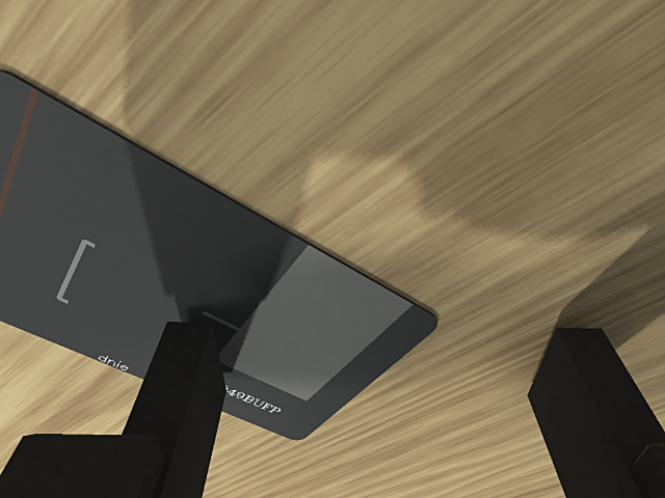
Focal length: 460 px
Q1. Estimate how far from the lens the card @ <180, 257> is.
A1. The camera is 8.5 cm from the card @ <180, 257>.

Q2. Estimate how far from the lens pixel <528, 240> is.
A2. The camera is 8.1 cm from pixel <528, 240>.

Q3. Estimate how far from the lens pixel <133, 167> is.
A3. The camera is 7.4 cm from pixel <133, 167>.

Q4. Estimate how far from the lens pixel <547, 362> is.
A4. The camera is 9.3 cm from pixel <547, 362>.

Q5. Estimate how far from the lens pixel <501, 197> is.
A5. The camera is 7.6 cm from pixel <501, 197>.

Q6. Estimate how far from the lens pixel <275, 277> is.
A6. The camera is 8.7 cm from pixel <275, 277>.

